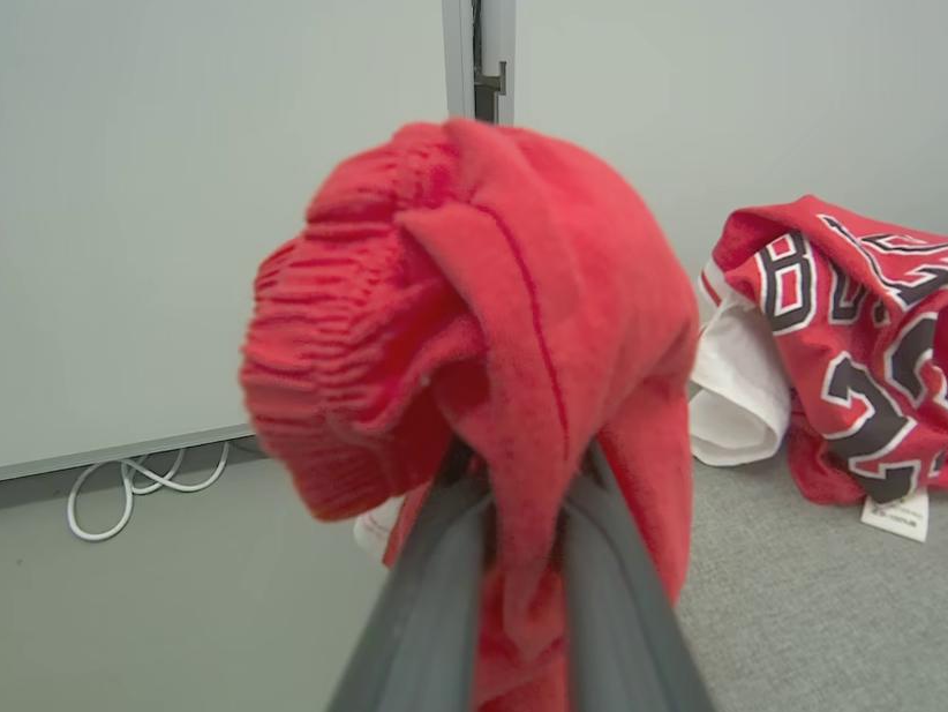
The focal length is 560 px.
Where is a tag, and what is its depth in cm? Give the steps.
Position in the image: (898, 517)
Edge pixels: (862, 514), (927, 514)
Size in the image = 927 - 862 = 65 px
Real size: about 2.8 cm
Depth = focal length * real size / size in the image = 560 * 2.8 / 65 = 24.1 cm
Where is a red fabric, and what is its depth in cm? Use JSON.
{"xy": [909, 329], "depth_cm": 22.0}
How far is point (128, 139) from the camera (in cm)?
54.0
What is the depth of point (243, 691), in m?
0.537
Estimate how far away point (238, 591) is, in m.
0.629
